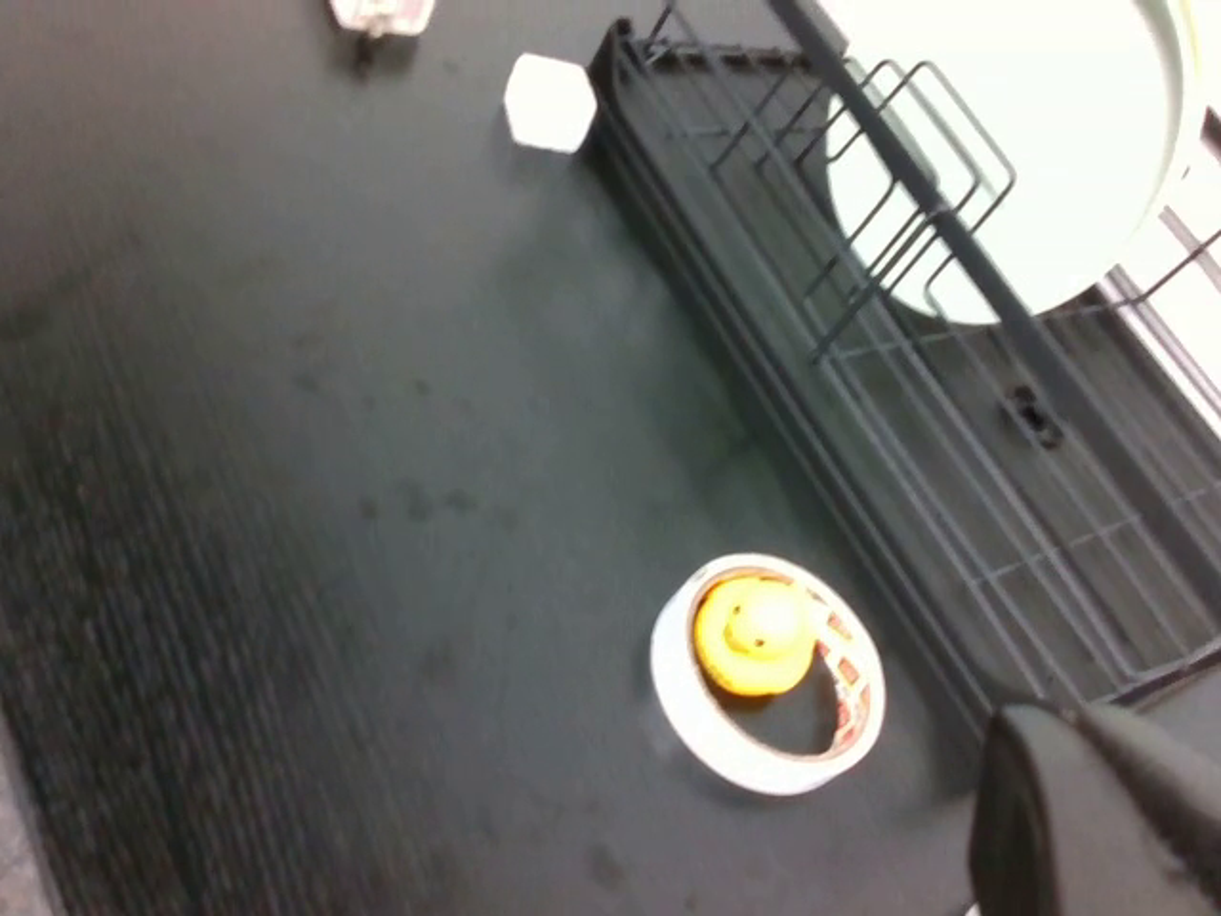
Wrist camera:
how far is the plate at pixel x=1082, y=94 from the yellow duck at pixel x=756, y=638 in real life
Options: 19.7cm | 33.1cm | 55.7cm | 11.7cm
33.1cm

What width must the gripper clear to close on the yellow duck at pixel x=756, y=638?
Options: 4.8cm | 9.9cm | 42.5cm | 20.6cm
4.8cm

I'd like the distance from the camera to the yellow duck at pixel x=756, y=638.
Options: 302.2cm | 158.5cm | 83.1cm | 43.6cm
43.6cm

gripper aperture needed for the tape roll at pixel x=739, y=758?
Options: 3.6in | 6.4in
3.6in

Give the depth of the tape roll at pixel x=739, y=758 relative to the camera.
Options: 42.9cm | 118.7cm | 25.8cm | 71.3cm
42.9cm

